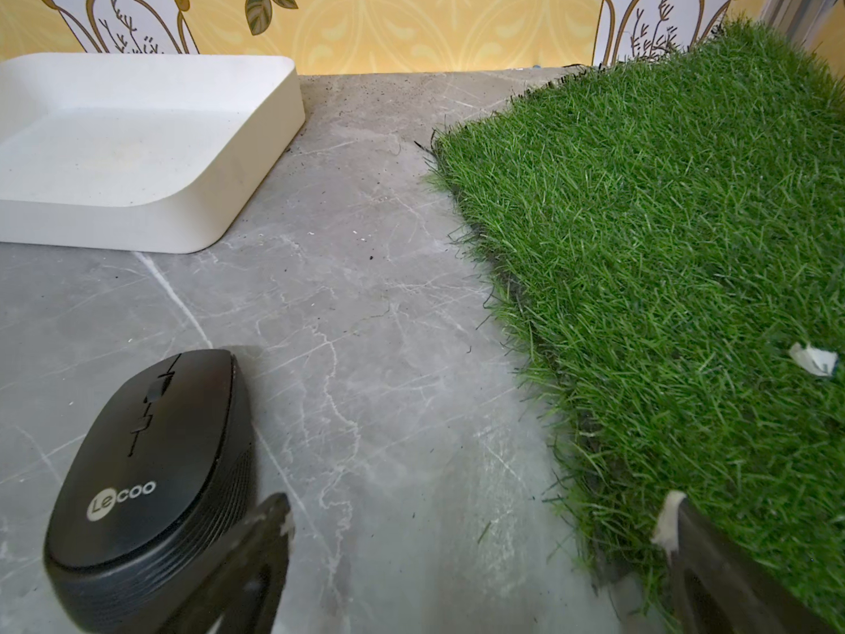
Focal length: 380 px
<question>Ignoring left-right and up-down, how far ahead of the fingers along the tool axis is the black mouse (metres)? Roughly is fine. Just the number.</question>
<answer>0.03</answer>
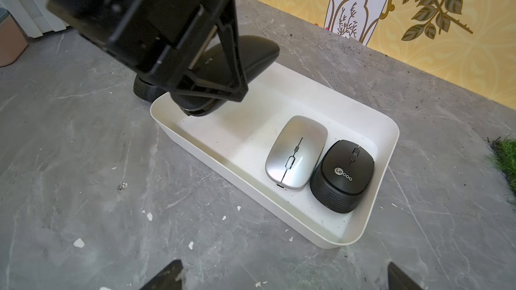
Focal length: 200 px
<question>Ignoring left-right and up-down, how far ahead of the fingers along the tool axis is the black mouse at (341, 177) (metres)? Roughly is fine. Just the number.</question>
<answer>0.12</answer>
